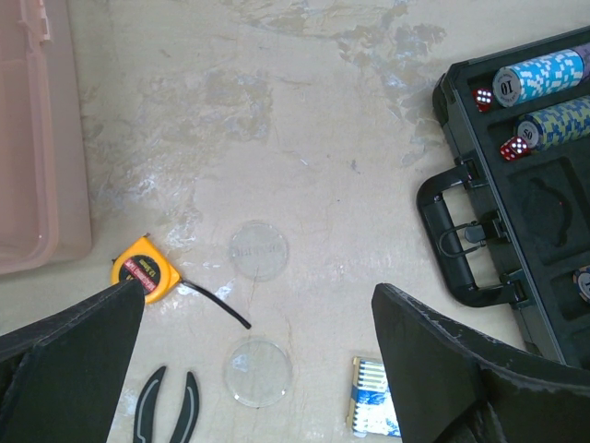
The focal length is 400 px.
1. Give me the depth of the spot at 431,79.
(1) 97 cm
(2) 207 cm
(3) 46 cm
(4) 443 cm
3
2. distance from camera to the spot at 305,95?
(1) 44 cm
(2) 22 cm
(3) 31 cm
1
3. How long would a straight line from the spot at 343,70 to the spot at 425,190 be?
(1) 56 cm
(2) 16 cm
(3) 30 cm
2
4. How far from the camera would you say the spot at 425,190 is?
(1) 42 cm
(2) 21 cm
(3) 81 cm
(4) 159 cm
1
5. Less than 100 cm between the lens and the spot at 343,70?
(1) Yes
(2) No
1
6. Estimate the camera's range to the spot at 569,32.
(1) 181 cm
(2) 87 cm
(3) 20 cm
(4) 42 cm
4
